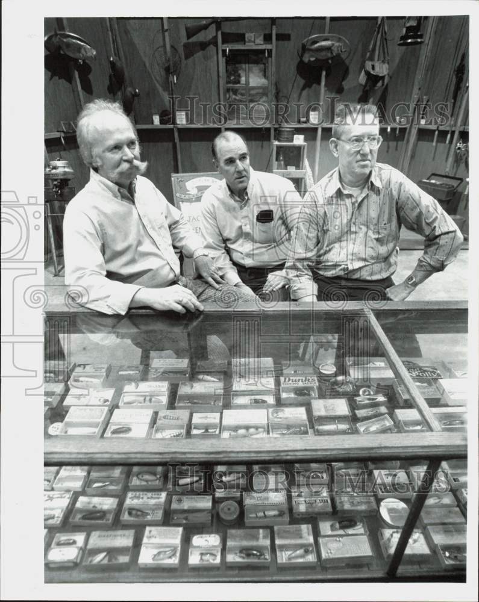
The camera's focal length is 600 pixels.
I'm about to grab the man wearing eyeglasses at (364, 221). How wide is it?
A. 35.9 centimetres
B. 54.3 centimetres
B
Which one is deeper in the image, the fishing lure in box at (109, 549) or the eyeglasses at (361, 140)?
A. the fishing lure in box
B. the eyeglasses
B
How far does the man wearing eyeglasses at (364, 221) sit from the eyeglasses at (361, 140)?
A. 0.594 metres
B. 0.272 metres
B
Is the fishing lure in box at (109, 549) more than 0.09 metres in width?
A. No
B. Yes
B
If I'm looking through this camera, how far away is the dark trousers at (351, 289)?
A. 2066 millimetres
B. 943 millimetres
A
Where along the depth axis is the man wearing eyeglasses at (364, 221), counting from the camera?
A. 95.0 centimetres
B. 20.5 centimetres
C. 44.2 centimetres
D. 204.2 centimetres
D
